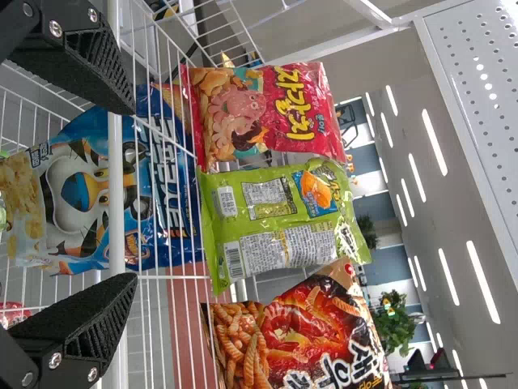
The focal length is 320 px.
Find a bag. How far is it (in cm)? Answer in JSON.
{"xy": [285, 216], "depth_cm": 41.4}
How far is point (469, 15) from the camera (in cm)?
46.4
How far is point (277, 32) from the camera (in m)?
1.886
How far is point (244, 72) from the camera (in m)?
0.466
